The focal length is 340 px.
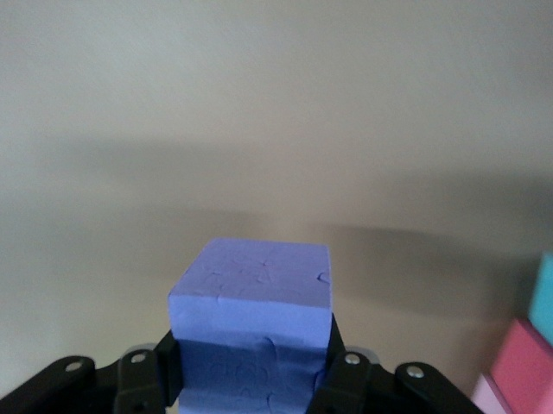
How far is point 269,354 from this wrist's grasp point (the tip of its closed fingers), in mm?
48

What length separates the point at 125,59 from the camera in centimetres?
27.0

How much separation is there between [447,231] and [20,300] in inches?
17.21

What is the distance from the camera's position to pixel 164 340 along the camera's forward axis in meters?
0.129

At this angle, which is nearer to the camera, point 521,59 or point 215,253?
point 215,253

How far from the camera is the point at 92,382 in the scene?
10.4 cm

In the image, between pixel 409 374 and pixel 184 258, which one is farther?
pixel 184 258

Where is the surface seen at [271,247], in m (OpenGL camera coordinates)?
(-0.004, -0.017, -0.160)

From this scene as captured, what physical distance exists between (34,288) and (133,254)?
13.1 centimetres

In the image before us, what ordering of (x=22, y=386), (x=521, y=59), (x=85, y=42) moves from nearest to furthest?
1. (x=22, y=386)
2. (x=521, y=59)
3. (x=85, y=42)

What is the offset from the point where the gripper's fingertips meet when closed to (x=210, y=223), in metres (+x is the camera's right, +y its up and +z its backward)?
(-0.051, 0.050, -0.136)

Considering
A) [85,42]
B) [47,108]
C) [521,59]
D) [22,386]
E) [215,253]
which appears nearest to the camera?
[22,386]

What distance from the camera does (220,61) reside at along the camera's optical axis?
0.259 meters

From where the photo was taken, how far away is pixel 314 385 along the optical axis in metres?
0.120

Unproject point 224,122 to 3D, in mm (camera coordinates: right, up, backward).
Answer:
(-45, 72, -272)

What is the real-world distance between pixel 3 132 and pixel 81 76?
0.100 m

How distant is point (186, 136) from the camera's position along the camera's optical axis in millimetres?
281

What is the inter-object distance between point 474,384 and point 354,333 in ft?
0.394

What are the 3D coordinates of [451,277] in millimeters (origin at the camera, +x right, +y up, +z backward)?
(145, -56, -280)

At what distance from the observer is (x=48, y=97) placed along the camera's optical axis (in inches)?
11.40

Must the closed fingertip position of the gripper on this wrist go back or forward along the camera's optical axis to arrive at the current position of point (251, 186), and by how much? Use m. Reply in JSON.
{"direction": "forward", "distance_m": 0.120}

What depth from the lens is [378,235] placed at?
0.279 metres

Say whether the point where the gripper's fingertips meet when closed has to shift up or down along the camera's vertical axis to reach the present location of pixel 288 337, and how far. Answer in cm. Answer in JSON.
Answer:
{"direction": "up", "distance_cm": 1.8}

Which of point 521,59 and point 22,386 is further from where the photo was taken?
point 521,59

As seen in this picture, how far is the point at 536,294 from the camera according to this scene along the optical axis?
0.896ft

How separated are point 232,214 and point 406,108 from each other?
16.4cm

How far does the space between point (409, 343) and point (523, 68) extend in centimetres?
23.7
